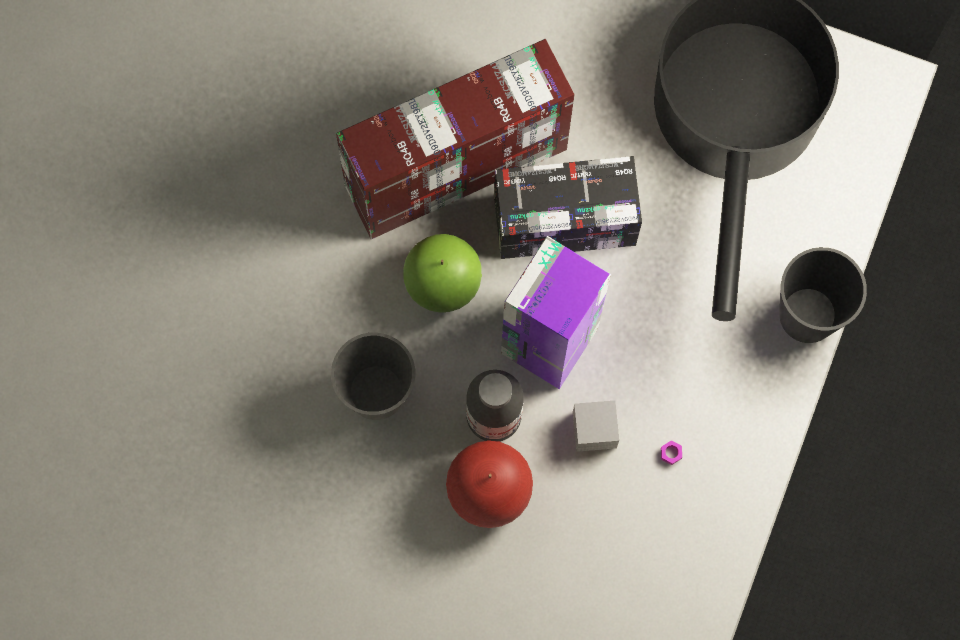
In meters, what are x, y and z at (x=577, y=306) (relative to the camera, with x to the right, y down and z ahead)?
(0.085, -0.012, 2.012)

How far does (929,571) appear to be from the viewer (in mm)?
2856

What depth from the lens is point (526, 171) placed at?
2.165 meters

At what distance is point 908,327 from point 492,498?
3.277 ft

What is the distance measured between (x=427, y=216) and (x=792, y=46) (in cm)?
40.0

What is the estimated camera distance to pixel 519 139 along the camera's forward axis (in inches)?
84.68

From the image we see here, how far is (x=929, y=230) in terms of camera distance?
2.963 meters

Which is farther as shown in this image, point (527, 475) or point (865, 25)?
point (865, 25)

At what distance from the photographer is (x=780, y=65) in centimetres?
227.5

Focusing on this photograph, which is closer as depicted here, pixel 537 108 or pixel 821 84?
pixel 537 108

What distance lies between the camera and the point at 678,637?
214.1 cm

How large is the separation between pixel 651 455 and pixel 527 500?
0.138 metres

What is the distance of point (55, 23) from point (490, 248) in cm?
48.8

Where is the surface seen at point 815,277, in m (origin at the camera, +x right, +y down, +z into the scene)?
(0.319, -0.040, 2.192)

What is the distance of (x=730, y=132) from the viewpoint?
2.258m

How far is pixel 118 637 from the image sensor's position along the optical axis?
213.8 centimetres
